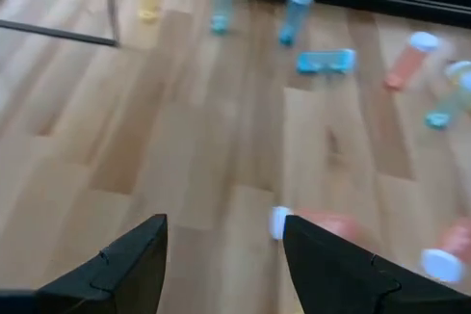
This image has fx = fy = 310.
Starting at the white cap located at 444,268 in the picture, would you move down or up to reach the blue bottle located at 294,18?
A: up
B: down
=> A
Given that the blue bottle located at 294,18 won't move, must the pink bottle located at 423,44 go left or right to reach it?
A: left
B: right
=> A
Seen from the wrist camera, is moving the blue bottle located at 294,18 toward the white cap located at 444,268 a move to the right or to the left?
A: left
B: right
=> B
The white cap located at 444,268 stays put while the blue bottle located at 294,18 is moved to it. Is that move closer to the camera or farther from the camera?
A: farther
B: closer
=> B
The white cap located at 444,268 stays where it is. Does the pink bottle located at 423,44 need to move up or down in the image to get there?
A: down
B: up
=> A
